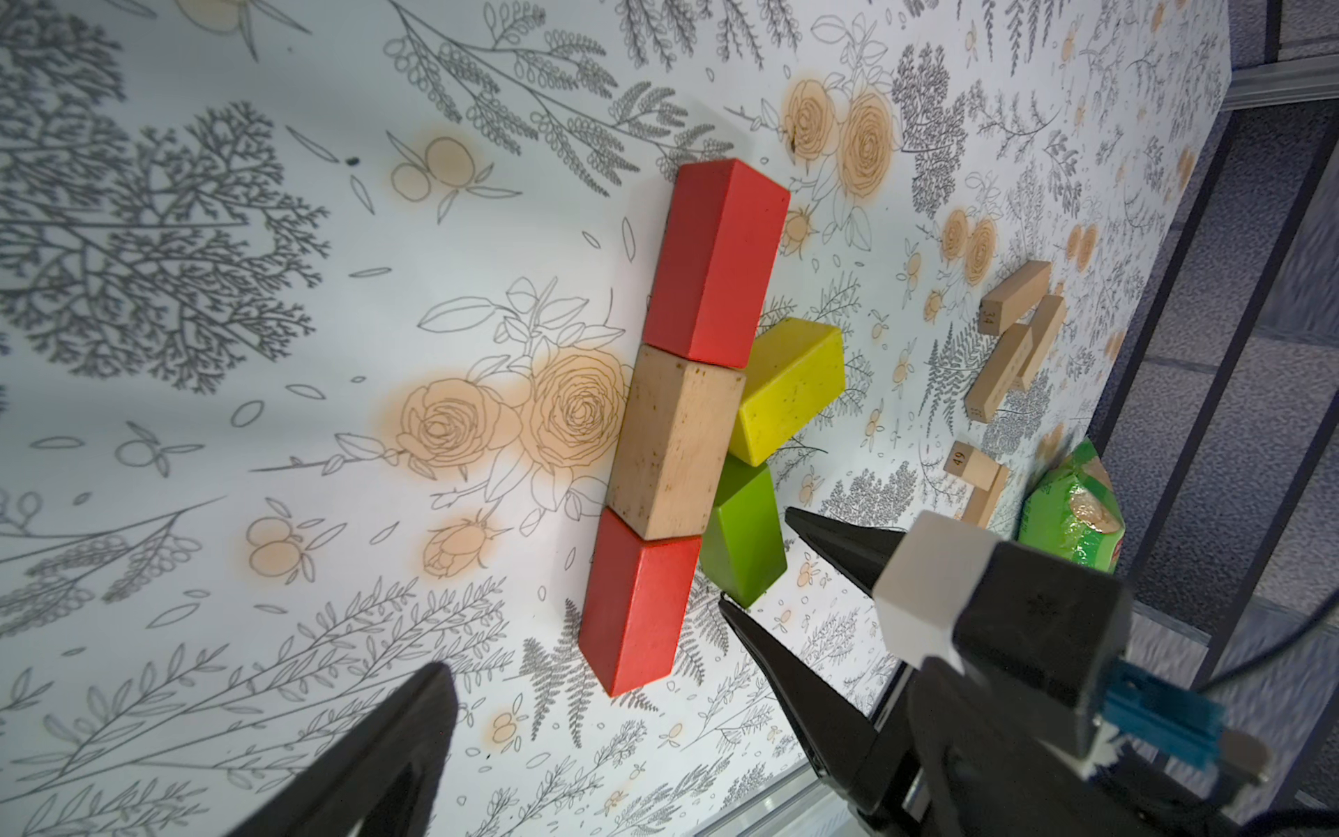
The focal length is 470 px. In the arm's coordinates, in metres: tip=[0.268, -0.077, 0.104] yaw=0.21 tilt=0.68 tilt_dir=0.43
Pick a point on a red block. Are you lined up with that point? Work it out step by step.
Red block: pixel (727, 207)
Where the gripper would land if it went straight down: (515, 504)
Offset right in the picture ≈ 0.064 m
Offset up in the picture ≈ 0.088 m
Picture right, in the arm's axes = (cos(yaw), sin(yaw)) = (cos(0.21), sin(0.21)) = (0.978, 0.208)
Picture up, in the arm's axes = (-sin(yaw), cos(yaw)) = (-0.208, 0.978)
Move = offset right * picture right + offset up * picture up = 0.064 * (0.978, 0.208) + 0.088 * (-0.208, 0.978) = (0.044, 0.099) m
New position = tip + move = (0.268, -0.077) + (0.044, 0.099) = (0.312, 0.022) m
Length of the move = sqrt(0.044^2 + 0.099^2) = 0.108 m
Lined up (within 0.02 m)? 0.108 >= 0.02, so no
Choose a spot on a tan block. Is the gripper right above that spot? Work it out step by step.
Tan block: pixel (681, 411)
Where the gripper would land if it went straight down: (515, 504)
Offset right in the picture ≈ 0.046 m
Offset up in the picture ≈ 0.030 m
Picture right, in the arm's axes = (cos(yaw), sin(yaw)) = (cos(0.21), sin(0.21)) = (0.978, 0.208)
Picture up, in the arm's axes = (-sin(yaw), cos(yaw)) = (-0.208, 0.978)
Move = offset right * picture right + offset up * picture up = 0.046 * (0.978, 0.208) + 0.030 * (-0.208, 0.978) = (0.039, 0.039) m
New position = tip + move = (0.268, -0.077) + (0.039, 0.039) = (0.307, -0.038) m
Length of the move = sqrt(0.039^2 + 0.039^2) = 0.055 m
Lined up (within 0.02 m)? 0.055 >= 0.02, so no
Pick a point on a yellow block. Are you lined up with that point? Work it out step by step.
Yellow block: pixel (797, 364)
Where the gripper would land if it went straight down: (515, 504)
Offset right in the picture ≈ 0.103 m
Offset up in the picture ≈ 0.036 m
Picture right, in the arm's axes = (cos(yaw), sin(yaw)) = (cos(0.21), sin(0.21)) = (0.978, 0.208)
Picture up, in the arm's axes = (-sin(yaw), cos(yaw)) = (-0.208, 0.978)
Move = offset right * picture right + offset up * picture up = 0.103 * (0.978, 0.208) + 0.036 * (-0.208, 0.978) = (0.093, 0.057) m
New position = tip + move = (0.268, -0.077) + (0.093, 0.057) = (0.361, -0.020) m
Length of the move = sqrt(0.093^2 + 0.057^2) = 0.109 m
Lined up (within 0.02 m)? 0.109 >= 0.02, so no
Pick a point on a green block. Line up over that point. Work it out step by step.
Green block: pixel (741, 559)
Where the gripper would land if it went straight down: (515, 504)
Offset right in the picture ≈ 0.080 m
Offset up in the picture ≈ -0.038 m
Picture right, in the arm's axes = (cos(yaw), sin(yaw)) = (cos(0.21), sin(0.21)) = (0.978, 0.208)
Picture up, in the arm's axes = (-sin(yaw), cos(yaw)) = (-0.208, 0.978)
Move = offset right * picture right + offset up * picture up = 0.080 * (0.978, 0.208) + (-0.038) * (-0.208, 0.978) = (0.086, -0.021) m
New position = tip + move = (0.268, -0.077) + (0.086, -0.021) = (0.354, -0.098) m
Length of the move = sqrt(0.086^2 + (-0.021)^2) = 0.089 m
Already lined up (within 0.02 m)? 0.089 >= 0.02, so no
